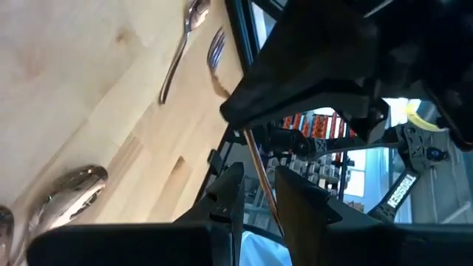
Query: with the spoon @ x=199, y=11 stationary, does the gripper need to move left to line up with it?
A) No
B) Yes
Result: B
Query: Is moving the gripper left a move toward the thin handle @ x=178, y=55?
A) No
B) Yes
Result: B
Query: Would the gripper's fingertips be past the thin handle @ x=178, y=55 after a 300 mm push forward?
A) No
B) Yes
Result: B
